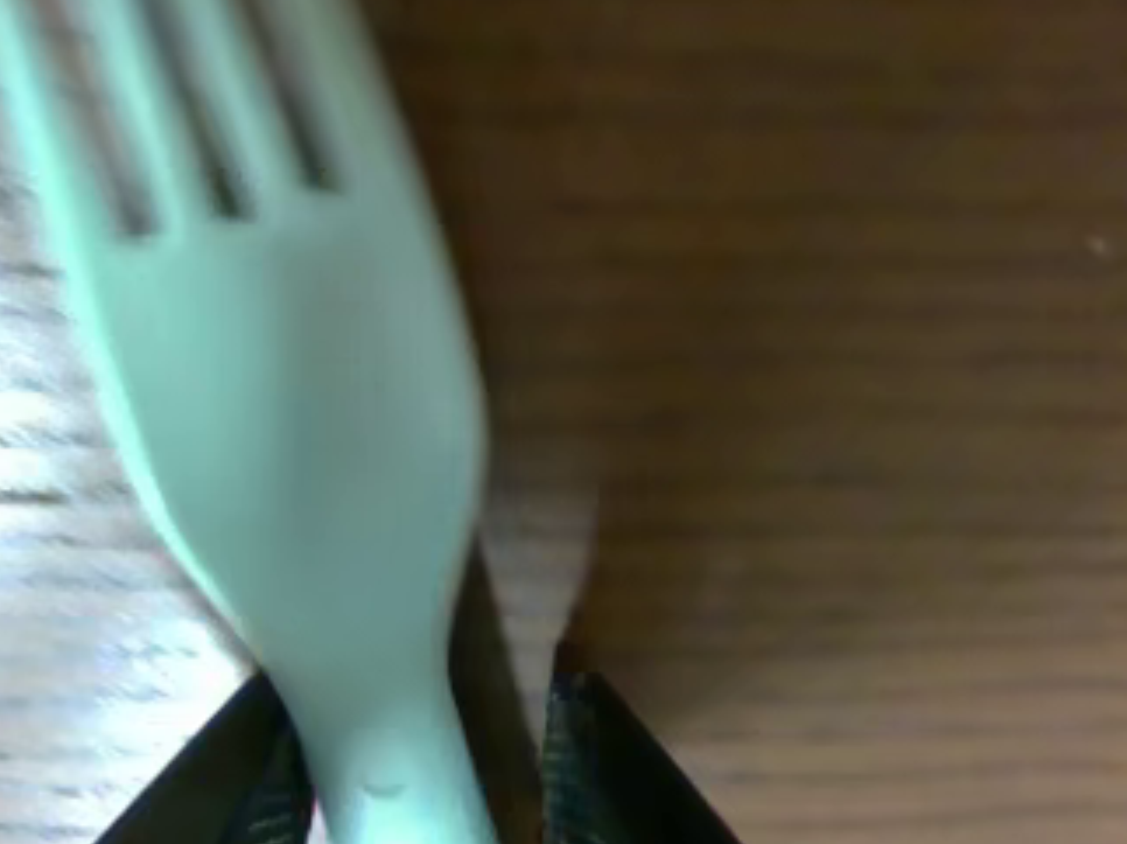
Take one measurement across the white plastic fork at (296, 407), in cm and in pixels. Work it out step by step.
Physical span ≈ 2.7 cm
Edges: (129, 474), (468, 340)
Apparent span = √((468 - 129)² + (474 - 340)²) = 365 px
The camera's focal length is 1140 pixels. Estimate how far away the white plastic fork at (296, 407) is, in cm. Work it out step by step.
Depth = focal length · physical span / apparent span = 1140 · 2.7 / 365 = 8.4 cm
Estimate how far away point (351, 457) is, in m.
0.083
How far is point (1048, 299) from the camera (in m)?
0.081
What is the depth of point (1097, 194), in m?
0.078
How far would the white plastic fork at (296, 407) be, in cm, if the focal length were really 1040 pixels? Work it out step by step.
Depth = focal length · physical span / apparent span = 1040 · 2.7 / 365 = 7.7 cm
